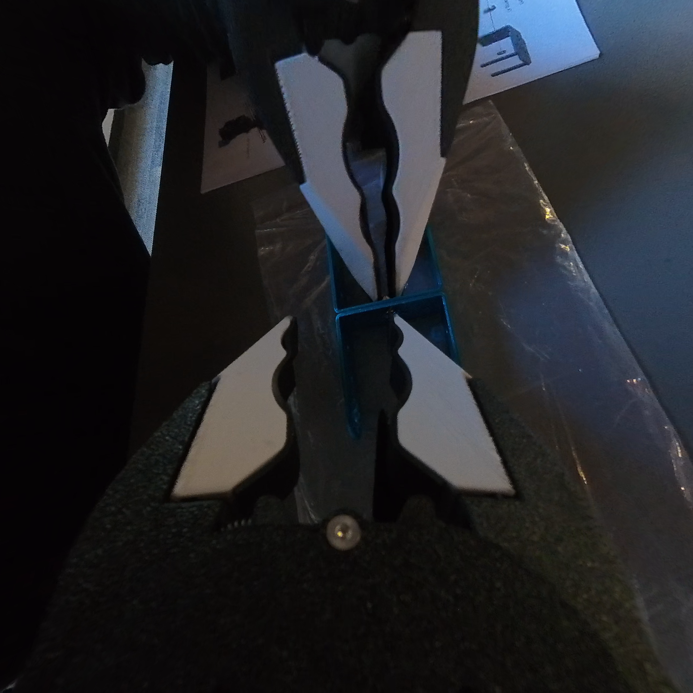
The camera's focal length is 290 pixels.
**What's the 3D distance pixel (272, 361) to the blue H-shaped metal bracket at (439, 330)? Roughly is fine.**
approximately 0.10 m

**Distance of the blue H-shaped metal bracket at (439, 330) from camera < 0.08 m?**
no

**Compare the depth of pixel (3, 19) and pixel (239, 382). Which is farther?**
pixel (3, 19)

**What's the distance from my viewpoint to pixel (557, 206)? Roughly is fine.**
approximately 0.16 m

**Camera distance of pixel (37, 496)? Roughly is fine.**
approximately 0.17 m

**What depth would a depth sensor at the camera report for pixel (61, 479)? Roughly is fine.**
approximately 0.18 m

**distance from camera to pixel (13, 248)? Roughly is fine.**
approximately 0.17 m

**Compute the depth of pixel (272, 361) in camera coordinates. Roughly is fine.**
approximately 0.10 m

